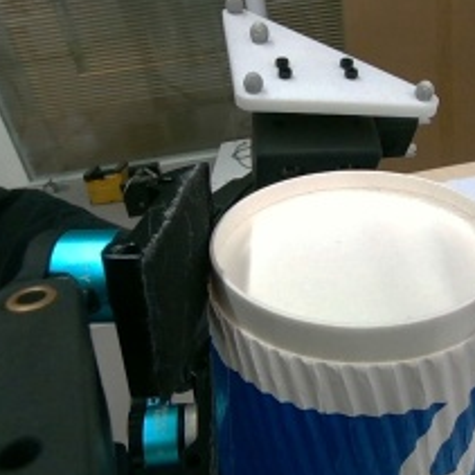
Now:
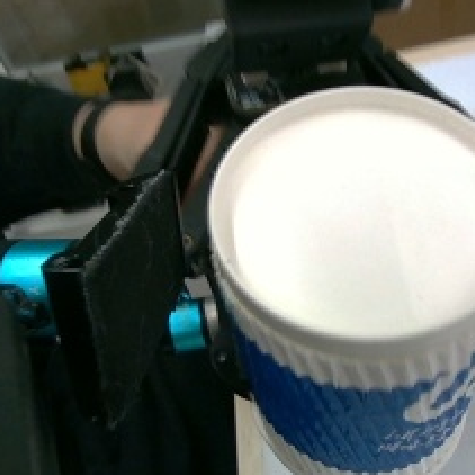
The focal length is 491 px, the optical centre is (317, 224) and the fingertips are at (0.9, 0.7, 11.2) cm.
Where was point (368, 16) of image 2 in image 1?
[377, 148]
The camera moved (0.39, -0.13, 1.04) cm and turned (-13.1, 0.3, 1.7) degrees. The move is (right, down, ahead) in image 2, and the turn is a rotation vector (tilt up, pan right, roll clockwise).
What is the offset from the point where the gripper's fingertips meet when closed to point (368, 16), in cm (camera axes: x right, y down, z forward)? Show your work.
Match in image 1: (377, 148)
Lens distortion: small
With the camera's turn undone = (377, 148) rotated by (13.1, -0.3, -1.7) degrees = (374, 25)
Parallax in y = 25 - 16 = 9 px, too small to triangulate
Depth by eye ≈ 13.8 cm
Right of the camera = (x - centre x) * depth / focal length = (368 - 317) * 13.8 / 491 = 1.4 cm
Down from the camera = (y - centre y) * depth / focal length = (16 - 224) * 13.8 / 491 = -5.8 cm
From the fingertips = (right, down, depth) - fingertips = (1.4, -5.8, 13.8) - (0.9, 0.7, 11.2) = (0.5, -6.5, 2.6) cm
Is that point where the fingertips would close? no
